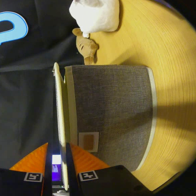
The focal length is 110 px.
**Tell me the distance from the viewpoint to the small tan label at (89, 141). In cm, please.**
16.3 cm

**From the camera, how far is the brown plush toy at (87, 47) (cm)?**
44.2 cm

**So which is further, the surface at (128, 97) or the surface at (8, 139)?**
The surface at (8, 139)

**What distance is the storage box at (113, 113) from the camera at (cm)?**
17.7 cm

